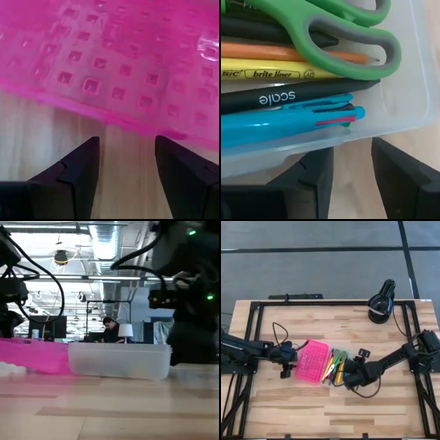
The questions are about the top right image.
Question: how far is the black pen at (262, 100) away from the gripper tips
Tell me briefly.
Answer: The black pen at (262, 100) lies roughly 5.3 cm from the fingertips.

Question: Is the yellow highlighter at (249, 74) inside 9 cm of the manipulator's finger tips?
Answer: Yes

